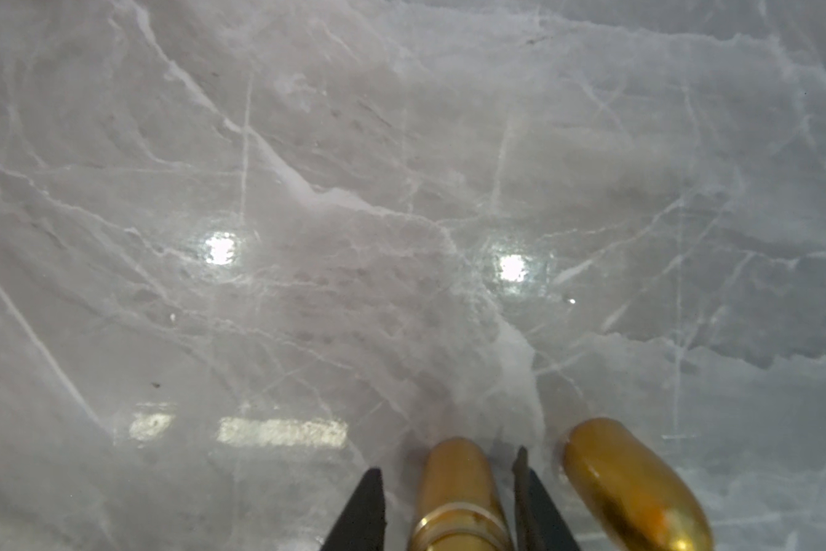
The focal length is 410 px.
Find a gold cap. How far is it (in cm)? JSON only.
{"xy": [645, 505], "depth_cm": 7.7}
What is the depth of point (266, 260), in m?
0.11
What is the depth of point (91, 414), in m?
0.11
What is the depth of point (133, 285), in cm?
11.0
